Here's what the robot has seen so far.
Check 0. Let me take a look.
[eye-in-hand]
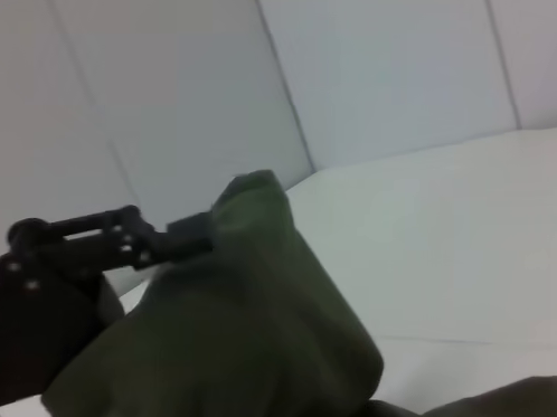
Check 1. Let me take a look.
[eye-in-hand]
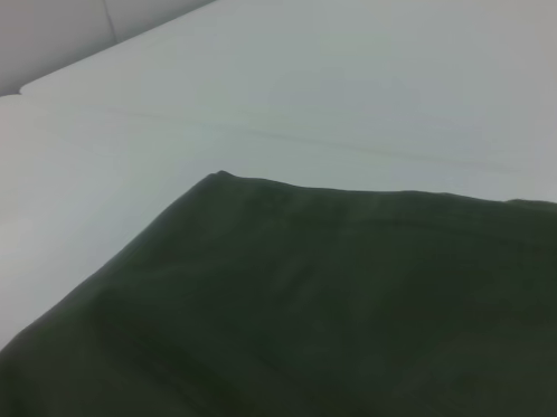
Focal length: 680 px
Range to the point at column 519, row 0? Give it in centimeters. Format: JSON {"answer_cm": 75.1}
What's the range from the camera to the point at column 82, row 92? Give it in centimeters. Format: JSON {"answer_cm": 78.7}
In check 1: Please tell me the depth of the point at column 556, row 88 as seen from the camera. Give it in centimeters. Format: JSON {"answer_cm": 52.5}
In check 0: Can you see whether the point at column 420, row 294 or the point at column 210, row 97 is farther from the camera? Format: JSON {"answer": "point at column 210, row 97"}
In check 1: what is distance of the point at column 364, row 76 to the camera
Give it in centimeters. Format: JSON {"answer_cm": 63.6}
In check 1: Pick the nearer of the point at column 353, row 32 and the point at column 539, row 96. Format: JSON {"answer": "point at column 539, row 96"}
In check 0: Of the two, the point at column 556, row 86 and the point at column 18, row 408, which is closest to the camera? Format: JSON {"answer": "point at column 18, row 408"}
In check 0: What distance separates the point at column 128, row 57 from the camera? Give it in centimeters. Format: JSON {"answer_cm": 104.5}
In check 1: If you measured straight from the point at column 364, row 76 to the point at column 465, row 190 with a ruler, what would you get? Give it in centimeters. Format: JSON {"answer_cm": 24.9}
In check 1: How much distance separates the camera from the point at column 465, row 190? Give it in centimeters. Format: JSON {"answer_cm": 41.6}
